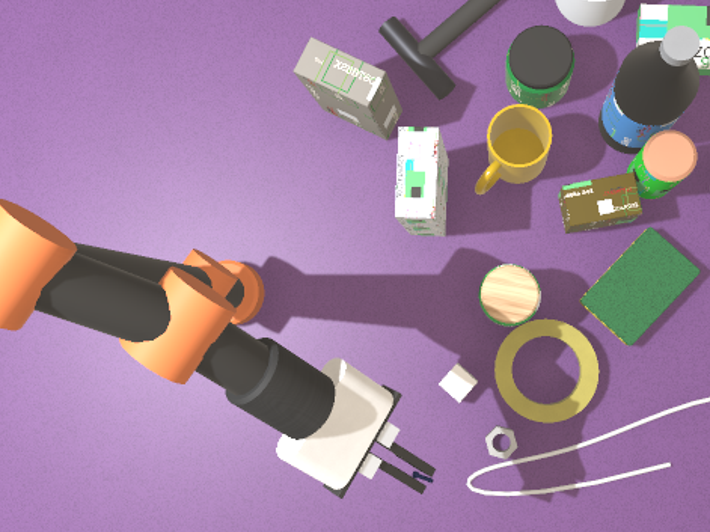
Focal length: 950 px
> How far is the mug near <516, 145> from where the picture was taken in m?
1.093
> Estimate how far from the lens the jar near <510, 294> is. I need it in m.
0.980
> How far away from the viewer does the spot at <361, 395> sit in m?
0.768
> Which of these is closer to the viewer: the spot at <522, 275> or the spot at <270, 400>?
spot at <270, 400>
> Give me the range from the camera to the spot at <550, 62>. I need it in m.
1.003
